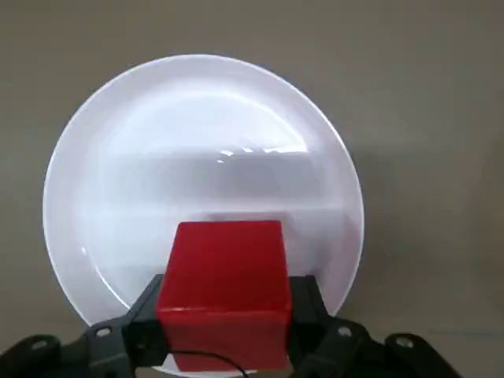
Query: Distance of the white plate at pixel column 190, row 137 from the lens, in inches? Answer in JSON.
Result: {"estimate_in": 7.1}
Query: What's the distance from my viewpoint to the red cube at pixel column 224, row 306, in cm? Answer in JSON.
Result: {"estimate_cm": 10.7}
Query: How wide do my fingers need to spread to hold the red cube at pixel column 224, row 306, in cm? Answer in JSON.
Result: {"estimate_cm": 4.7}
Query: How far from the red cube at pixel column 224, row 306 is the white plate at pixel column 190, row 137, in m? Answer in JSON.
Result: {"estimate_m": 0.107}
